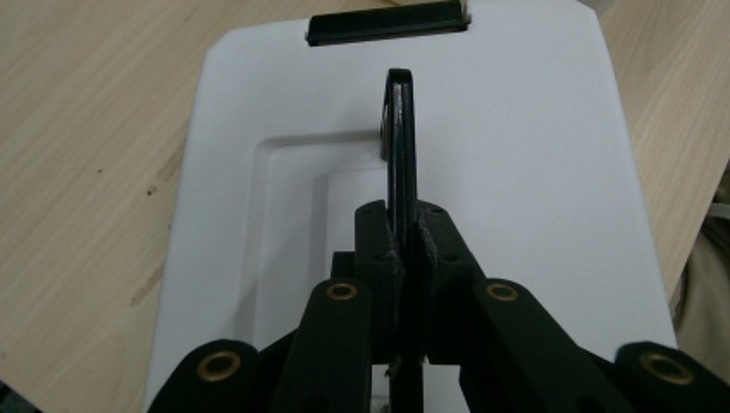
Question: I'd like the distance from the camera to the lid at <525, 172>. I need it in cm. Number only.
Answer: 13.2

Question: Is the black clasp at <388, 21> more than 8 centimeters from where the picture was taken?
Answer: Yep.

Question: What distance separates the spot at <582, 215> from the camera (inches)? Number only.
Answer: 4.8

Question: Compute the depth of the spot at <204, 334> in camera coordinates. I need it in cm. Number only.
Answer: 12.4

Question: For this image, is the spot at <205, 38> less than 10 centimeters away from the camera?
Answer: Nope.

